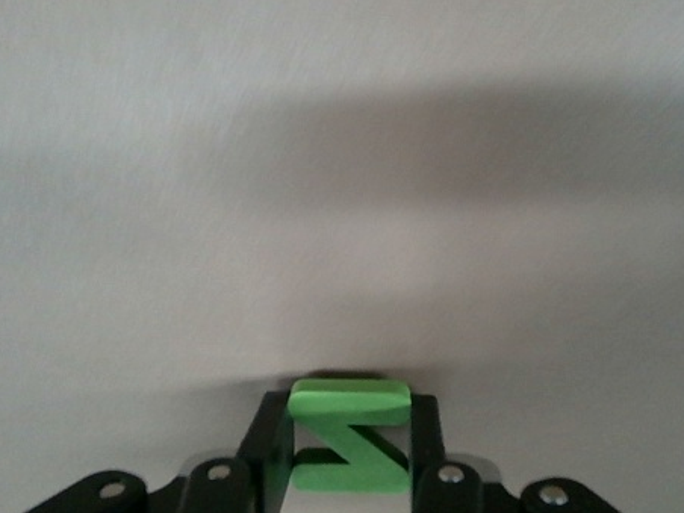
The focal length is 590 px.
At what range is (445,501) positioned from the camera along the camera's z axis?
0.356ft

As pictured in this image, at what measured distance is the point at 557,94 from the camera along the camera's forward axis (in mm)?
140

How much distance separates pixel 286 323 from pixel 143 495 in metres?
0.06

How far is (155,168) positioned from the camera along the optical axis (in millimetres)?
155

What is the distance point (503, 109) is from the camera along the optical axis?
0.14 meters

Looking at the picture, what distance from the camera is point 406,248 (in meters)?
0.15

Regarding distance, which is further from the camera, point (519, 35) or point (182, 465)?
point (182, 465)

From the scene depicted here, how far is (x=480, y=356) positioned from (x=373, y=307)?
0.03 meters

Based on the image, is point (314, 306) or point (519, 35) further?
point (314, 306)

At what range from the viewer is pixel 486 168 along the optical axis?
0.15m

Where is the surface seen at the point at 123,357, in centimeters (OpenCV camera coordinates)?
(-6.0, 2.8, 16.9)

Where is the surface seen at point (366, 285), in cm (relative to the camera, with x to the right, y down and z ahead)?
(0.7, 0.7, 15.7)

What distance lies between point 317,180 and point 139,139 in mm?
47

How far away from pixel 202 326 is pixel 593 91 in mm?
120

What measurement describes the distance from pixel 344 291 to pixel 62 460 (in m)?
0.10

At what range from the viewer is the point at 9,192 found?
0.16 m

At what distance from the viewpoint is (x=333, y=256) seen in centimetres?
15.6

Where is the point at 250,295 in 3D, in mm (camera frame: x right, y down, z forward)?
(-24, 10, 161)

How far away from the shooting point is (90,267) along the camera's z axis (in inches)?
6.45

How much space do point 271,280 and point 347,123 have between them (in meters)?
0.05
